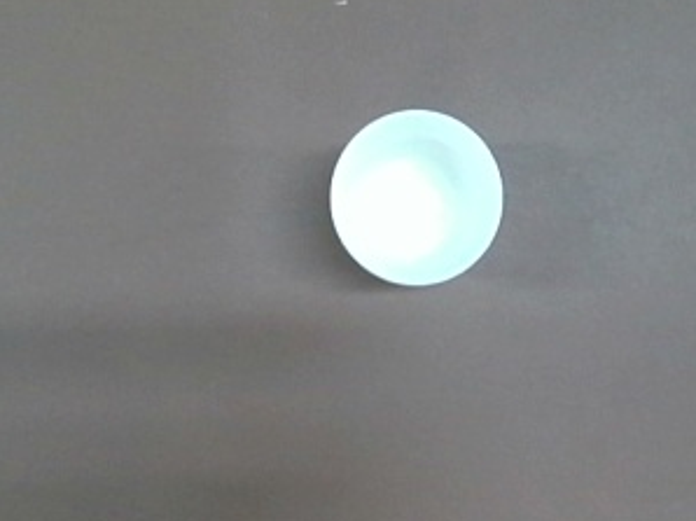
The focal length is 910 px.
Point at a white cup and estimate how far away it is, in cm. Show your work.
Pixel: (419, 192)
Edges: (416, 110), (416, 286)
Apparent span = 286 − 110 = 176 px
Real span ≈ 8.3 cm
Depth = focal length × real span / apparent span = 910 × 8.3 / 176 = 42.9 cm
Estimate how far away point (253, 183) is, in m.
0.476
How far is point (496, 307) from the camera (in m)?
0.486
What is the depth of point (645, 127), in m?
0.472
